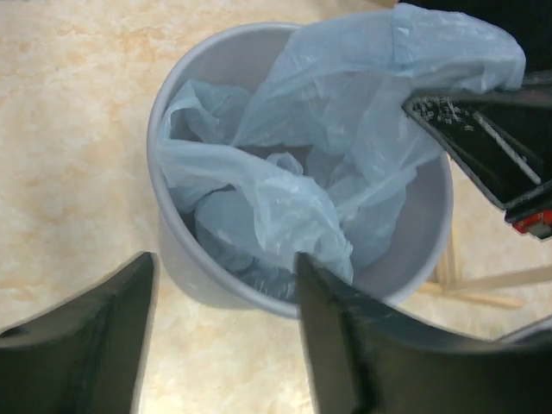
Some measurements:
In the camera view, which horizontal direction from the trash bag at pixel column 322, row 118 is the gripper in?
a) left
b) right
a
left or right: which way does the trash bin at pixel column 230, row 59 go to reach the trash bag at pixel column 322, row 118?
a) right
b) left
a
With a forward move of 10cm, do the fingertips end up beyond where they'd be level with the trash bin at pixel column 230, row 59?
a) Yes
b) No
b
